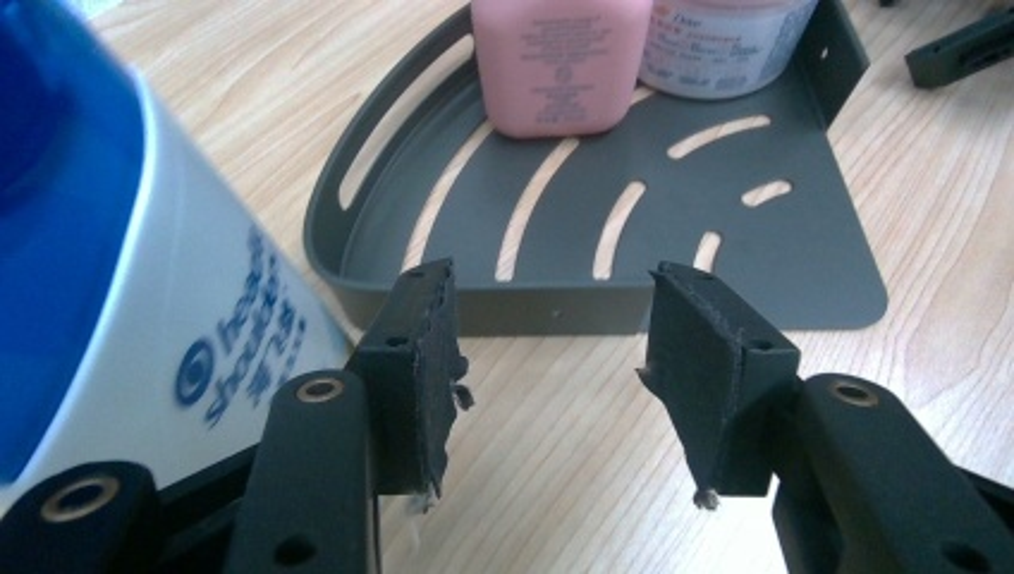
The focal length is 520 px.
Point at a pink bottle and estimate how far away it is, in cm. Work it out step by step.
Location: (558, 46)
Endpoints: (479, 69), (637, 69)
Span in the image = 637 - 479 = 158 px
Actual span ≈ 6.6 cm
Depth = focal length × actual span / span in the image = 520 × 6.6 / 158 = 21.7 cm
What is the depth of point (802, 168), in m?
0.235
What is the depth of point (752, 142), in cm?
24.4
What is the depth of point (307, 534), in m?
0.049
